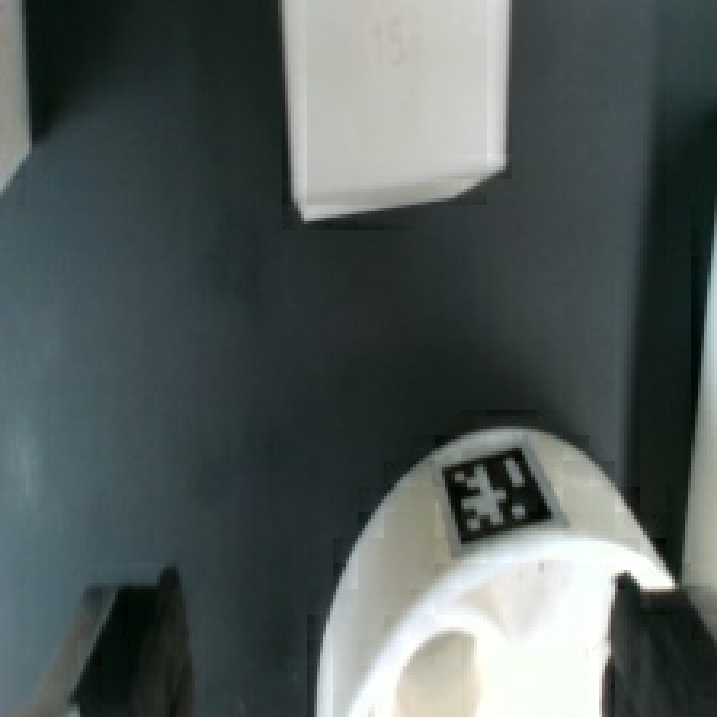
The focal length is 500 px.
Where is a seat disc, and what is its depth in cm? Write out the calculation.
Pixel: (481, 561)
Opposite edges: (344, 571), (667, 571)
Size in the image = 667 - 344 = 323 px
Actual size ≈ 7.4 cm
Distance = focal length · actual size / size in the image = 500 · 7.4 / 323 = 11.5 cm
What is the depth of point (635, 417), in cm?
13.6
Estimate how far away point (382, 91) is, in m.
0.082
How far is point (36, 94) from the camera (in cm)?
10.9
